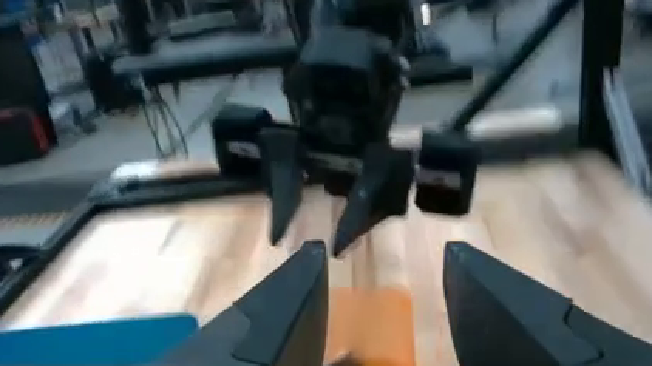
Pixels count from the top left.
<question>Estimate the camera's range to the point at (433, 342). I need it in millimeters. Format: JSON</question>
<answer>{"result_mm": 418}</answer>
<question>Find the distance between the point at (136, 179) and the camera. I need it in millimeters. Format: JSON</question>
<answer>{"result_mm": 818}</answer>
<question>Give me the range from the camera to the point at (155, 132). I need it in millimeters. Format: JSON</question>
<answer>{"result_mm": 1225}</answer>
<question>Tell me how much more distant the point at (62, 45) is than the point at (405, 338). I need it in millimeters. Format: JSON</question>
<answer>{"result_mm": 4320}</answer>
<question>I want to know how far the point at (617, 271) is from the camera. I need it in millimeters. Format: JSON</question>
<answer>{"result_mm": 452}</answer>
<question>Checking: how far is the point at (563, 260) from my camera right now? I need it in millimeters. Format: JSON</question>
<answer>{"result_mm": 482}</answer>
